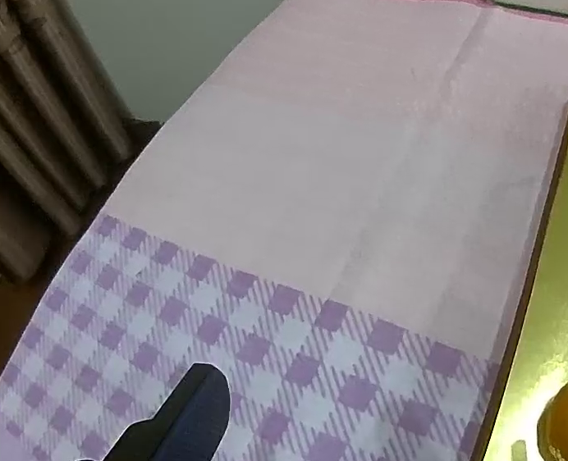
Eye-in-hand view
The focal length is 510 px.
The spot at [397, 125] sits 0.269 meters from the camera.
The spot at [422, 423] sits 0.178 meters from the camera.
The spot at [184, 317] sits 0.238 meters from the camera.
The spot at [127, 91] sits 1.008 meters from the camera.
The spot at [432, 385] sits 0.185 meters from the camera.
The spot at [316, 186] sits 0.259 meters from the camera.
